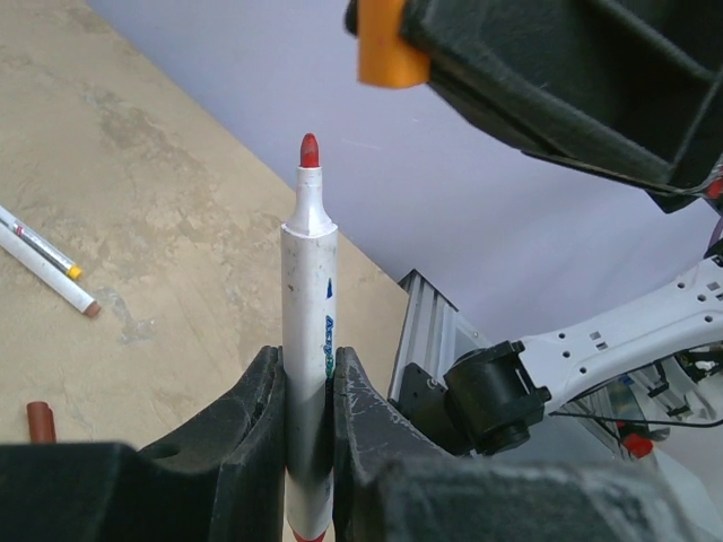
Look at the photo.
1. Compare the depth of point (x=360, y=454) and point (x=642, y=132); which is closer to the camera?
Point (x=360, y=454)
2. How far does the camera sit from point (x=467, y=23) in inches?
3 inches
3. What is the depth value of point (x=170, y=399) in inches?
14 inches
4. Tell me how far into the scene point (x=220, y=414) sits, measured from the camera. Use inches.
4 inches
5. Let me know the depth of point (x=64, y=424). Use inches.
12 inches
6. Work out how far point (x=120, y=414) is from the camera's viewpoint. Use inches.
13 inches
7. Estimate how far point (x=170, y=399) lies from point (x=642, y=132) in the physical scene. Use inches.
14 inches
